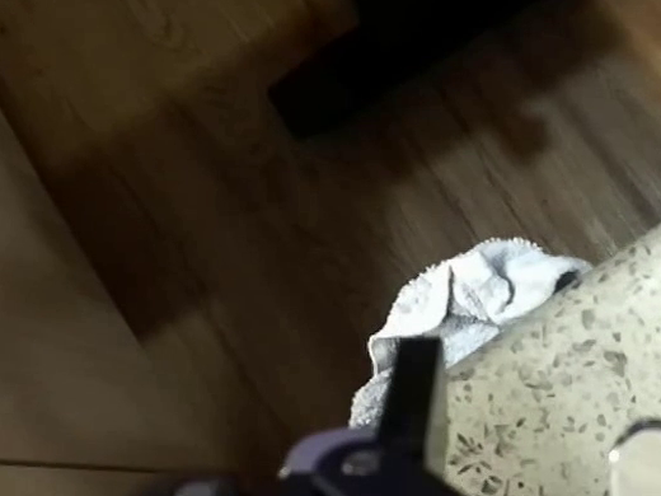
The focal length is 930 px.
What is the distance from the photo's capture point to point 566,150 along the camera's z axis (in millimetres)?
1143

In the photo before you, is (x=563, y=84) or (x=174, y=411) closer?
(x=174, y=411)

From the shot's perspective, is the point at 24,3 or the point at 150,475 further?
the point at 24,3

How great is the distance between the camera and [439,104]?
3.950ft

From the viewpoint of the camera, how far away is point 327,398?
1.129 m

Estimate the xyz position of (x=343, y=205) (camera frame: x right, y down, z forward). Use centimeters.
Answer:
(1.9, -5.3, 119.6)

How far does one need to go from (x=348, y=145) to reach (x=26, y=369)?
1.786 ft

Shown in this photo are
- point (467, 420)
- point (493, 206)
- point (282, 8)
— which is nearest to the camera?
point (467, 420)

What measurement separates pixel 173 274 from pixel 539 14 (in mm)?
573

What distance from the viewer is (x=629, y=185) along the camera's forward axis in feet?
3.641

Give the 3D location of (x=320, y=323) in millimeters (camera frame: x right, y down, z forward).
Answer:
(-9, 92, 1158)

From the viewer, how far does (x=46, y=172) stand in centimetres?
130.5

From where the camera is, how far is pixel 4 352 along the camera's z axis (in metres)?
0.780

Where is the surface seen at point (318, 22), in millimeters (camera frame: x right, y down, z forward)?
(-11, -299, 1280)

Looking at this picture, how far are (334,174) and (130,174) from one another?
0.865 feet

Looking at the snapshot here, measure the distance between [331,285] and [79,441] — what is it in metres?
0.441

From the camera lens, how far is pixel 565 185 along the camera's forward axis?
1131 mm

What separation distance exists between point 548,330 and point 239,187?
3.323 ft

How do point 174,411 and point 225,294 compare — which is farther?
point 225,294

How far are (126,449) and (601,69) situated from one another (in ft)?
2.377

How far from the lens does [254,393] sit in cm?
115.4

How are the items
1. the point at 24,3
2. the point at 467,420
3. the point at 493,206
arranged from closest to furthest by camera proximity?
the point at 467,420, the point at 493,206, the point at 24,3

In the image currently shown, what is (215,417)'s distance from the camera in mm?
1155
